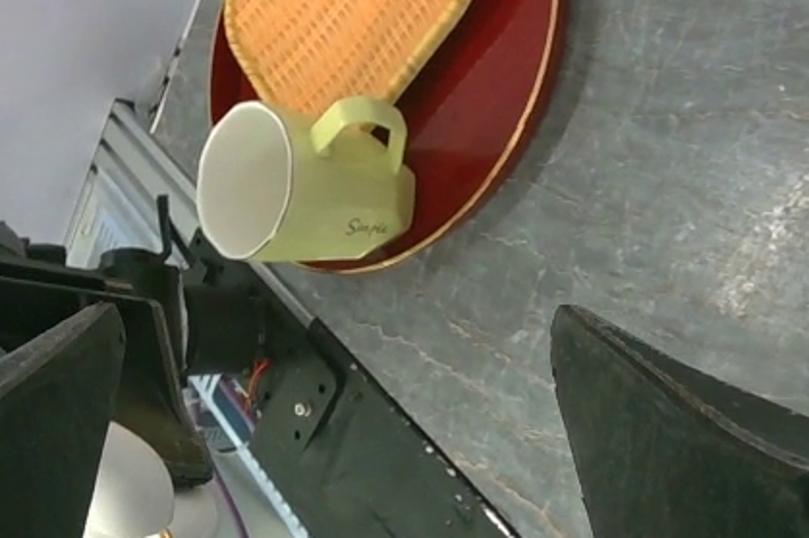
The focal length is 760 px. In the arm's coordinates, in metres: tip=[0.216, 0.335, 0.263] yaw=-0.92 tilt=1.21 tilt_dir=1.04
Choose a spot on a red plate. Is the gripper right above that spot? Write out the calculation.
Red plate: at (475, 103)
Where the gripper would land: (750, 334)
Gap right in the picture ≈ -0.133 m
Gap up in the picture ≈ 0.134 m
Picture right, in the arm's axes = (cos(yaw), sin(yaw)) = (cos(-0.92), sin(-0.92)) = (0.606, -0.796)
Picture up, in the arm's axes = (-sin(yaw), cos(yaw)) = (0.796, 0.606)
Move = gap right · picture right + gap up · picture up = -0.133 · (0.606, -0.796) + 0.134 · (0.796, 0.606) = (0.026, 0.187) m
New position = tip + move = (0.216, 0.335) + (0.026, 0.187) = (0.242, 0.522) m
Length of the move = √(0.026² + 0.187²) = 0.189 m
Lined up (within 0.02 m)? 0.189 ≥ 0.02, so no
